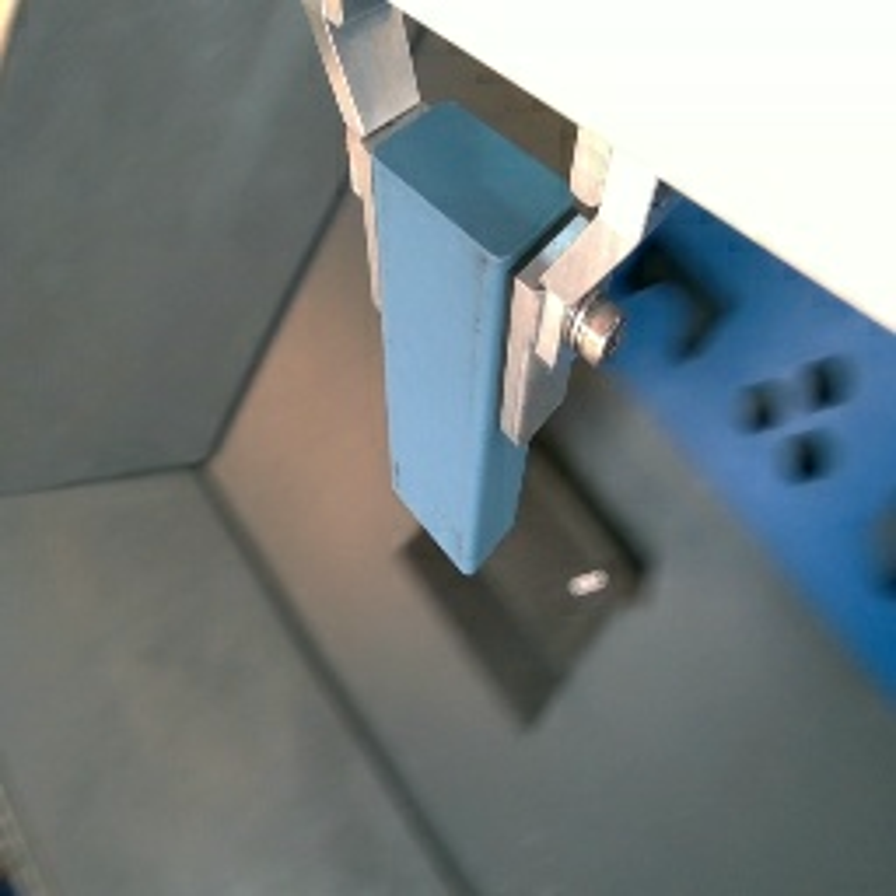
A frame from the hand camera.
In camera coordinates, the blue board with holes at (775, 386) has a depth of 26.2 cm.
